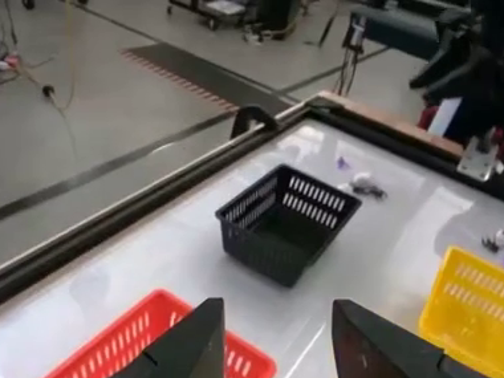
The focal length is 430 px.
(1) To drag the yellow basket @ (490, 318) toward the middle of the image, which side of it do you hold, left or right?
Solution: Left
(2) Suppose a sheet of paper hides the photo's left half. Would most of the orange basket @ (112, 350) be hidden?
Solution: Yes
